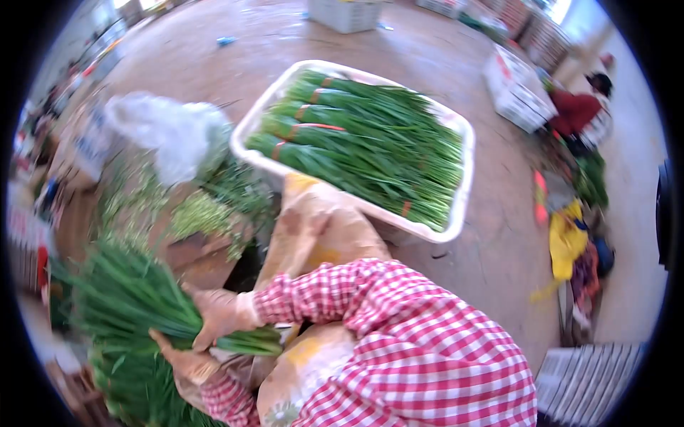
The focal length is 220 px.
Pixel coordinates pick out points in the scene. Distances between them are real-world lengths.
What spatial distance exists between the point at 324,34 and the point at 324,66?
0.967 m

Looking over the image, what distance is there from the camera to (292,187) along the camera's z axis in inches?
19.13

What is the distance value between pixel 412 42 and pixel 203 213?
1941mm

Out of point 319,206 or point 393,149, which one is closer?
point 319,206

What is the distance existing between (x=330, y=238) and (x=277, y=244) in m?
0.153

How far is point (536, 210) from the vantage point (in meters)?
0.891

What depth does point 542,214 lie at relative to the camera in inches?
34.43

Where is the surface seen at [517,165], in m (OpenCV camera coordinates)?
(1.134, -0.319, 1.031)

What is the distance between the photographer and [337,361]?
0.699 feet

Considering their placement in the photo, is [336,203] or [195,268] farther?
[195,268]

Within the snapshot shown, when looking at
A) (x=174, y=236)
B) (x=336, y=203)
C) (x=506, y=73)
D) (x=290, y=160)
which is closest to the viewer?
(x=336, y=203)

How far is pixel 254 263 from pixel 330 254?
18.94 inches

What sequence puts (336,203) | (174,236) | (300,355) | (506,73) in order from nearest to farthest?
(300,355) → (336,203) → (174,236) → (506,73)

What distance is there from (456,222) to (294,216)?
409 millimetres

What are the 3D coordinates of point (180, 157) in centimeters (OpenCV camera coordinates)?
(-60.8, -22.0, 65.0)

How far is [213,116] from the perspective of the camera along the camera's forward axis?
77.8cm

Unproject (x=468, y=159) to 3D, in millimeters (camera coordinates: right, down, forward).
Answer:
(398, -173, 576)

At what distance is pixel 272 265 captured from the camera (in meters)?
0.499

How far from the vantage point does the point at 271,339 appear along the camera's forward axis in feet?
0.979

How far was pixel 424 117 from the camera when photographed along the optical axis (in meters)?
0.617

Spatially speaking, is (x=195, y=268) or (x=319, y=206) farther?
(x=195, y=268)

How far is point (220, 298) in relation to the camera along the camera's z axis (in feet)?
0.920

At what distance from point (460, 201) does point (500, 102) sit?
51.93 inches
